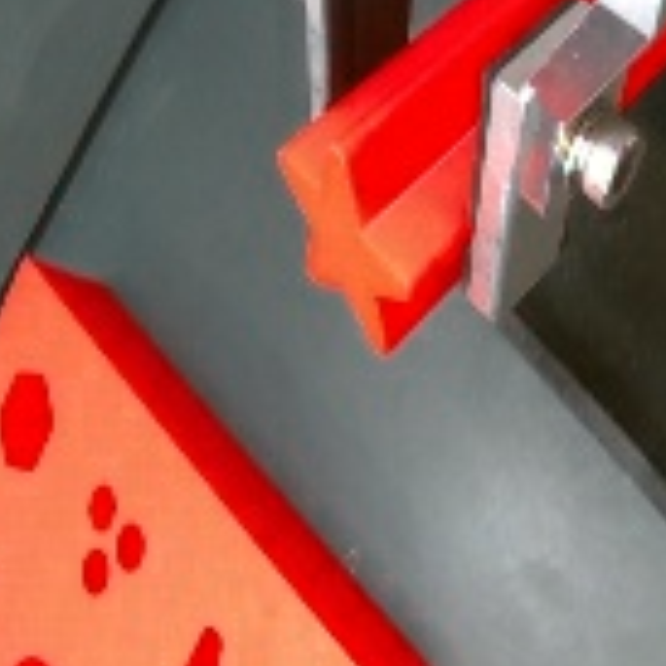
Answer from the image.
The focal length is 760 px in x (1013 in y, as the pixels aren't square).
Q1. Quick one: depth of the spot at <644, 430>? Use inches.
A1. 10.5 inches.

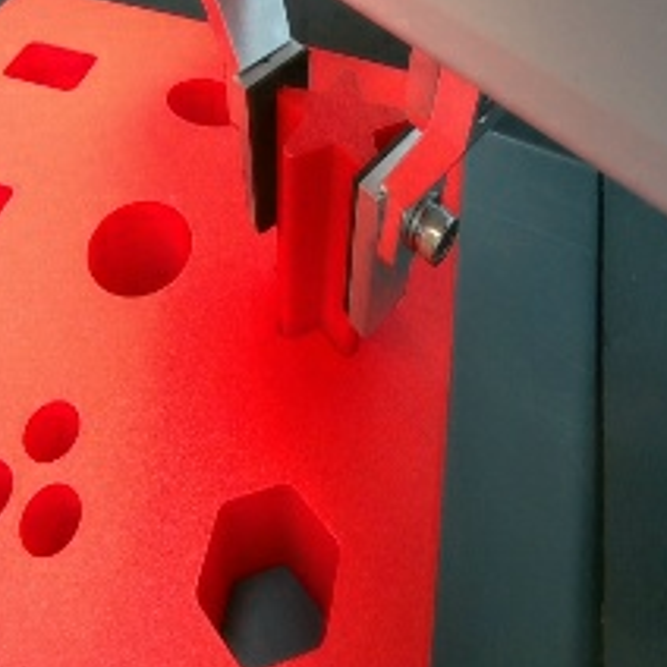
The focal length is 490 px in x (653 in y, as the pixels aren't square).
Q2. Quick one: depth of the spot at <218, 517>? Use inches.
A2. 5.0 inches.

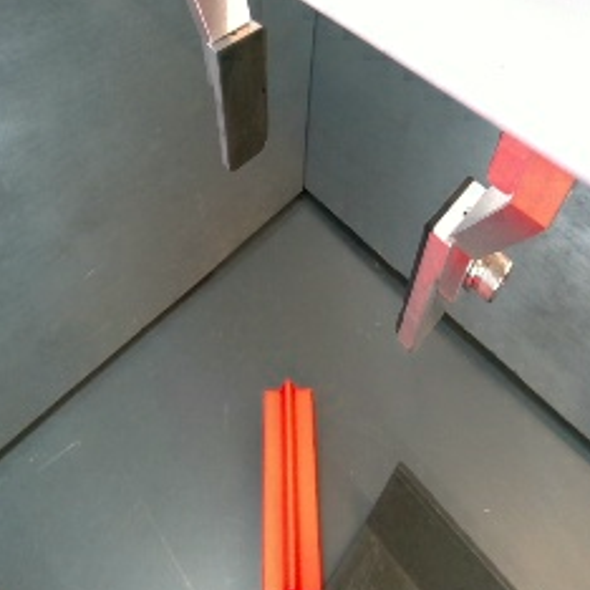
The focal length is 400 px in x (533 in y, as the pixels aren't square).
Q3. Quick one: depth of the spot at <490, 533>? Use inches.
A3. 10.3 inches.

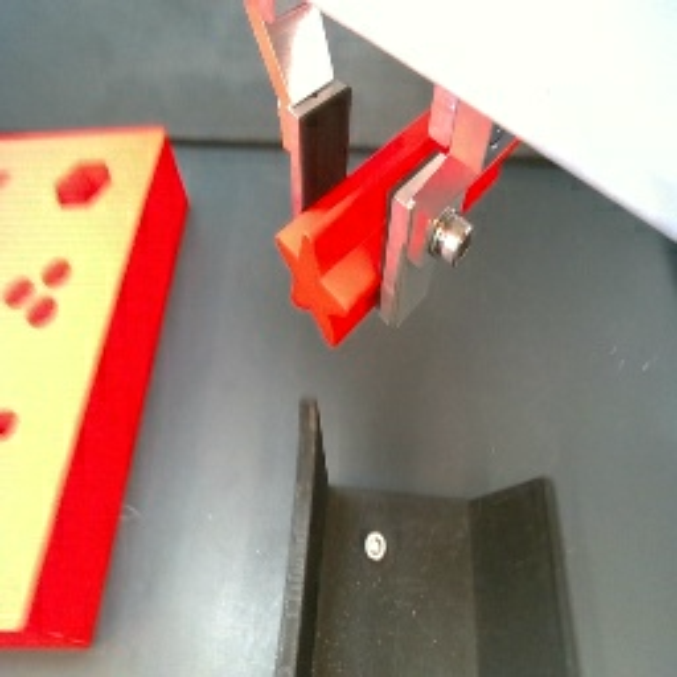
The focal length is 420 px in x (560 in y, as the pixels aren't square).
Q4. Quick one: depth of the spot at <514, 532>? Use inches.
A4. 7.0 inches.

